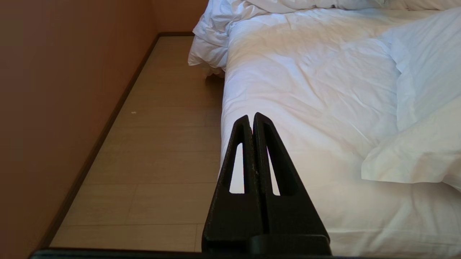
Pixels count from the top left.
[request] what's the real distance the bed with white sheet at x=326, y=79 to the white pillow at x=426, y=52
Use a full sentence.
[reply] The distance of the bed with white sheet at x=326, y=79 from the white pillow at x=426, y=52 is about 237 millimetres.
